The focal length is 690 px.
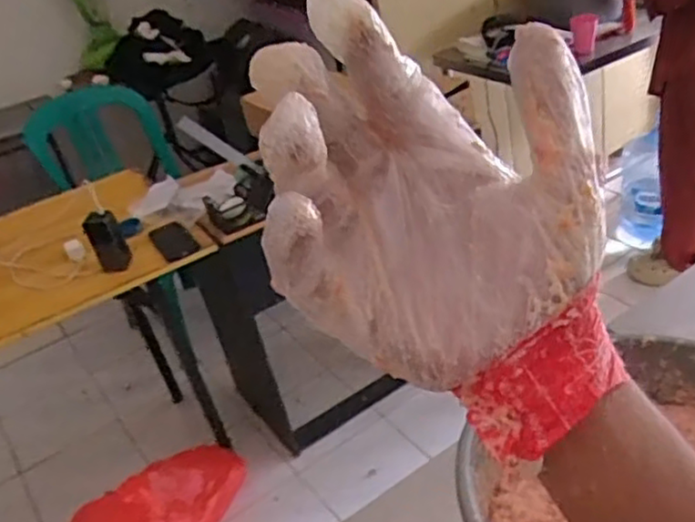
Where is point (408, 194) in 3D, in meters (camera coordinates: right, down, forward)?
(0.024, -0.026, 0.266)

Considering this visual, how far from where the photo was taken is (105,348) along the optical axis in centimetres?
254.0

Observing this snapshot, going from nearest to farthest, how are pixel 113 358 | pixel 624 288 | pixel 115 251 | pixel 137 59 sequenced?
pixel 115 251, pixel 624 288, pixel 113 358, pixel 137 59

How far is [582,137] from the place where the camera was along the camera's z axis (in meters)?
0.250

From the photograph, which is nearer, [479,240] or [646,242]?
[479,240]

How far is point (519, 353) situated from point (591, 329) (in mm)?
31

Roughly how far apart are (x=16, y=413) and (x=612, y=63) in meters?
2.187

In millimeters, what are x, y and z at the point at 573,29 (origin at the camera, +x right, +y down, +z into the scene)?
(664, -680, 1966)

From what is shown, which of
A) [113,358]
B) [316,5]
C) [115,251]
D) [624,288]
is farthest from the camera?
[113,358]

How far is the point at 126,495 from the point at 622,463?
59.11 inches

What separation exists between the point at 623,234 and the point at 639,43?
0.807 meters

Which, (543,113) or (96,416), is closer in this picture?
(543,113)

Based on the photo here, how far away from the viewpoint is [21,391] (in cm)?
241.4

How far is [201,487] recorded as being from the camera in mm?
1728

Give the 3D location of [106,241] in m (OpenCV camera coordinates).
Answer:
(-0.499, -0.040, 1.505)

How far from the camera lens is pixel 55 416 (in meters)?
2.380

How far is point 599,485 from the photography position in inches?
10.10

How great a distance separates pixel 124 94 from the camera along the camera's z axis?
2348 millimetres

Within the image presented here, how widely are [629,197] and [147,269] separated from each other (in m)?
1.695

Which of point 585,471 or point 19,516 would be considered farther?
point 19,516

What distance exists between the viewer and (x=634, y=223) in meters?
2.474

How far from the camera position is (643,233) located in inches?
98.67

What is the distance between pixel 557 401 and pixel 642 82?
2.178 metres
